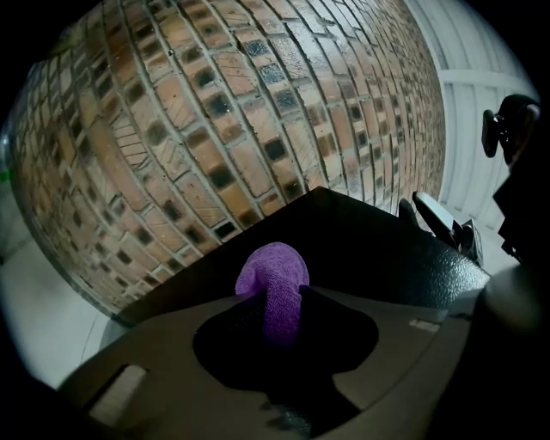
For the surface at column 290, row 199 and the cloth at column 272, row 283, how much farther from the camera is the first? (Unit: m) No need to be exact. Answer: ~0.21 m.
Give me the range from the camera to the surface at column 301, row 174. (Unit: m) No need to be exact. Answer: ~0.28 m.
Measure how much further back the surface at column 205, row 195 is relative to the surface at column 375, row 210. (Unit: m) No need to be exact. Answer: ~0.08 m.
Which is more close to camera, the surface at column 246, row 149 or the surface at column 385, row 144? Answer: The surface at column 246, row 149.
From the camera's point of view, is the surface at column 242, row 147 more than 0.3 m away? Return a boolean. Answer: False
